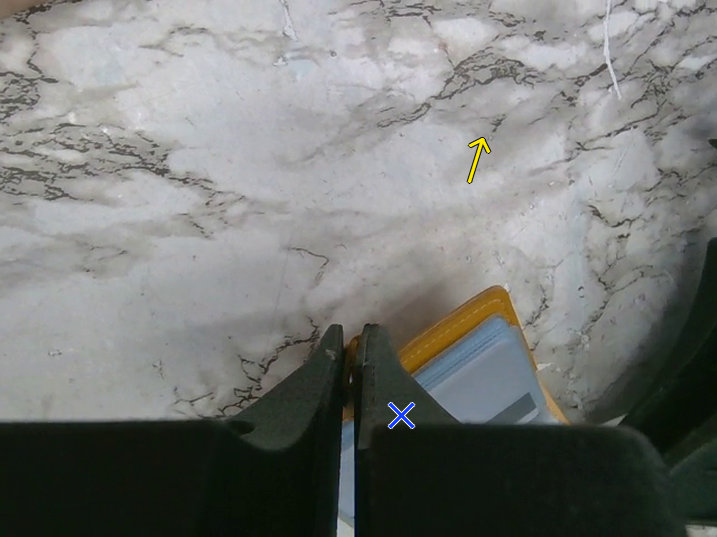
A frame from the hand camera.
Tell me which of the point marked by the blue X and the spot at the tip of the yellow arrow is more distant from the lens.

spot at the tip of the yellow arrow

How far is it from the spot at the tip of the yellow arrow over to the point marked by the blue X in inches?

5.3

